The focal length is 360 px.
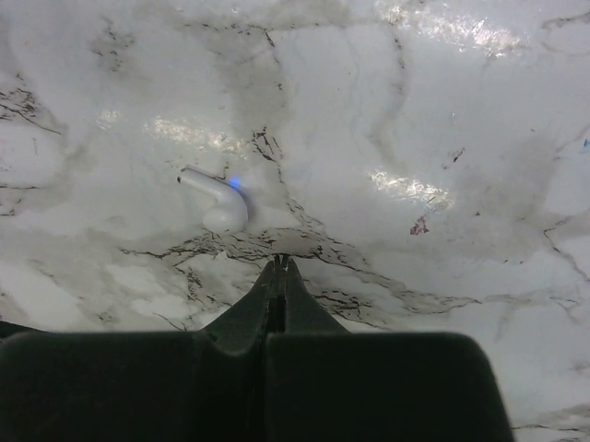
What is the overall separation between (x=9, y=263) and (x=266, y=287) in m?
0.132

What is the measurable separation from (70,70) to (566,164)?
7.18 inches

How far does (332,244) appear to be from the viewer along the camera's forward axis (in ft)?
0.496

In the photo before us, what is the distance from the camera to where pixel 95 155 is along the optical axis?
0.139 metres

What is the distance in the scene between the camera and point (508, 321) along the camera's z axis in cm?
16.4

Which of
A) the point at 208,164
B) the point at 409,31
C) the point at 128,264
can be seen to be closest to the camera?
the point at 409,31

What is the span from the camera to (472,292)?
0.158 meters

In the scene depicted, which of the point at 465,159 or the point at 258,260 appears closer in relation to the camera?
the point at 465,159

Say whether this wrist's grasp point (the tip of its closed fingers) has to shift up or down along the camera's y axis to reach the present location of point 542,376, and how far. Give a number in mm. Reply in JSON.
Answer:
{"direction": "down", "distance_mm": 56}

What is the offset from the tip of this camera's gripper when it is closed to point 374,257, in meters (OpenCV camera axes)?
(0.039, -0.005, 0.004)

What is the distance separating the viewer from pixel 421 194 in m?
0.140

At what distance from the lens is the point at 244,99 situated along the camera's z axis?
12.8 cm

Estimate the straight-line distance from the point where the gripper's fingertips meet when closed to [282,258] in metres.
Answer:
0.008

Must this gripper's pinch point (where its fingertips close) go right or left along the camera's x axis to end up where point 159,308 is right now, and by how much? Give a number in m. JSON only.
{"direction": "left", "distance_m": 0.059}

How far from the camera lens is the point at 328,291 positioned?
161 mm

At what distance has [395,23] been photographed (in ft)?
0.379

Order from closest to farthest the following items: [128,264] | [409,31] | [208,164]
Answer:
[409,31], [208,164], [128,264]

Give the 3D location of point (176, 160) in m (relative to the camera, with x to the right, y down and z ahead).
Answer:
(-0.046, -0.024, 0.139)

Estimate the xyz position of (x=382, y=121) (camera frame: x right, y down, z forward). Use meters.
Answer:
(0.030, -0.036, 0.129)

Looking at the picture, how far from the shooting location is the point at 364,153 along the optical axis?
0.440ft

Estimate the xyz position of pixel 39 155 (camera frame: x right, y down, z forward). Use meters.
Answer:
(-0.102, -0.027, 0.141)

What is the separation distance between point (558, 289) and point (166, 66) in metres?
0.181

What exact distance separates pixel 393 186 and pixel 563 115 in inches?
2.46

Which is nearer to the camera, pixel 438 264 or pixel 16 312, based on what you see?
pixel 438 264

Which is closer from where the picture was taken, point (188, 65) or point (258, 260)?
point (188, 65)

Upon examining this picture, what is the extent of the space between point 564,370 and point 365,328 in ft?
0.333

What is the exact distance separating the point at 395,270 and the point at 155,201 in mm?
104
